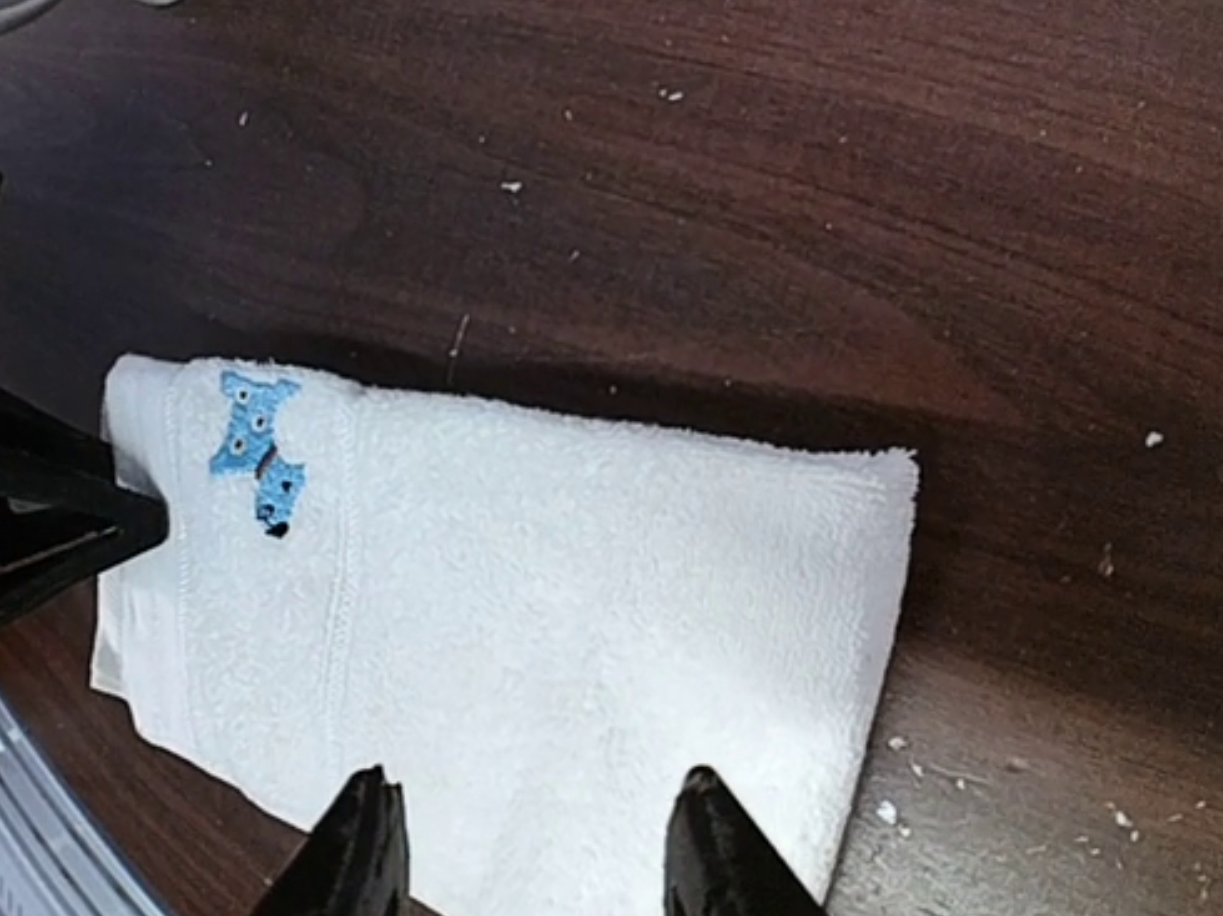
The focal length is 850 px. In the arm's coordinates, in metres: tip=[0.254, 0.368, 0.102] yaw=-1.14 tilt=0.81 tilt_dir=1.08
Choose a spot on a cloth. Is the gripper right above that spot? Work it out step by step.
Cloth: at (532, 610)
Going straight down, the gripper lands at: (735, 696)
Offset right in the picture ≈ -0.046 m
Offset up in the picture ≈ 0.017 m
Picture right, in the arm's axes = (cos(yaw), sin(yaw)) = (cos(-1.14), sin(-1.14)) = (0.418, -0.909)
Picture up, in the arm's axes = (-sin(yaw), cos(yaw)) = (0.909, 0.418)
Move = offset right × picture right + offset up × picture up = -0.046 × (0.418, -0.909) + 0.017 × (0.909, 0.418) = (-0.004, 0.049) m
Target = tip + move = (0.254, 0.368) + (-0.004, 0.049) = (0.250, 0.417) m
Length of the move = √((-0.004)² + 0.049²) = 0.049 m
Lined up (within 0.02 m)? 0.049 ≥ 0.02, so no
